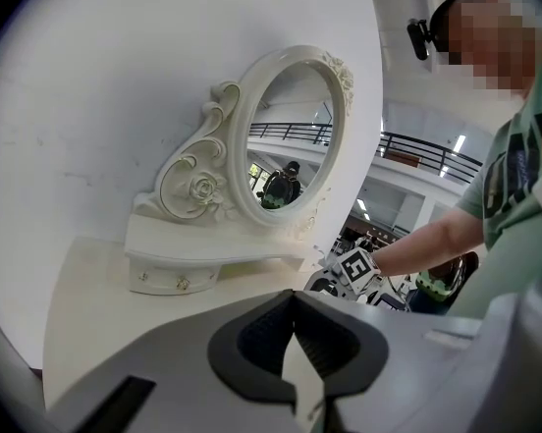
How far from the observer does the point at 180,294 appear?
0.788ft

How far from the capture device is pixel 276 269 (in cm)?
54.9

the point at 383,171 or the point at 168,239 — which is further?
the point at 383,171

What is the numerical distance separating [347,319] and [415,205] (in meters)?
4.097

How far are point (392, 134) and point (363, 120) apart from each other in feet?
10.865

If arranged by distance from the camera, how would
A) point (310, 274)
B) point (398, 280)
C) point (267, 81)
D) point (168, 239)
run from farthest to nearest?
point (398, 280)
point (310, 274)
point (267, 81)
point (168, 239)

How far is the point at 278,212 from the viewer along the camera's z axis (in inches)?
22.02

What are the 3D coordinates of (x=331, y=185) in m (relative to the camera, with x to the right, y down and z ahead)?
(0.305, -0.162, 0.707)

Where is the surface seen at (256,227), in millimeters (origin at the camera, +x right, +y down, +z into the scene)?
(-47, 35, 488)

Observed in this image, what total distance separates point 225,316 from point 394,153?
160.35 inches

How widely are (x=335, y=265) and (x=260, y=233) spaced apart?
0.276 metres

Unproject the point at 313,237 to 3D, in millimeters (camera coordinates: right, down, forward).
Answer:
(243, 119, 819)

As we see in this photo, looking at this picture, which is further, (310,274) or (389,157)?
(389,157)

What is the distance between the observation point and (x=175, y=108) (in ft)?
0.795

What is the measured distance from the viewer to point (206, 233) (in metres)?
0.355

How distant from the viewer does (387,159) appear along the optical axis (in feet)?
8.175

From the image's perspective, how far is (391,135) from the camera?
2621 millimetres

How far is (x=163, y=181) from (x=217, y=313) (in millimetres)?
286

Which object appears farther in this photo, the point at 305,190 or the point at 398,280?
the point at 398,280

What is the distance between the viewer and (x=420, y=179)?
1.980m

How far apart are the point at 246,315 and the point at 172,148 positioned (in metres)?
0.344

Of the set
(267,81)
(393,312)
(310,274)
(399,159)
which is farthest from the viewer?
(399,159)

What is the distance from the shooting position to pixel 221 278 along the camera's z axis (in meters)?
0.358
